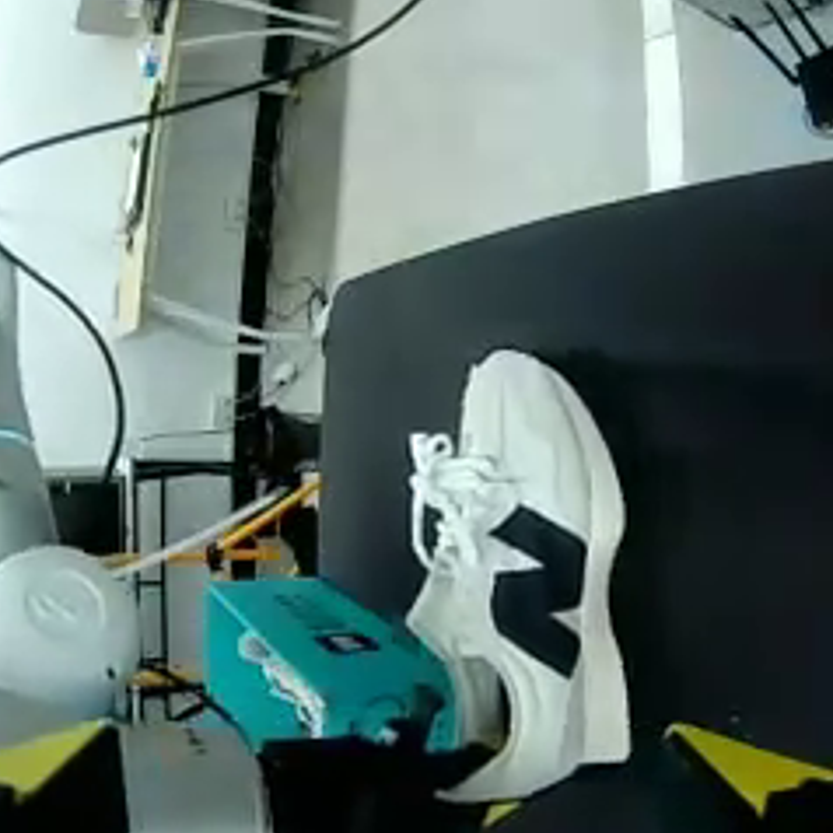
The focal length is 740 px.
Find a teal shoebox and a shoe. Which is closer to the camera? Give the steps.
Teal shoebox: at (306, 663), depth: about 68.7 cm
Shoe: at (523, 498), depth: about 45.5 cm
Compare the depths: 45.5 < 68.7
Closer: shoe
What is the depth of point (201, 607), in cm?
343.2
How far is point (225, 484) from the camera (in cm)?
347.8
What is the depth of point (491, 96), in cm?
190.8
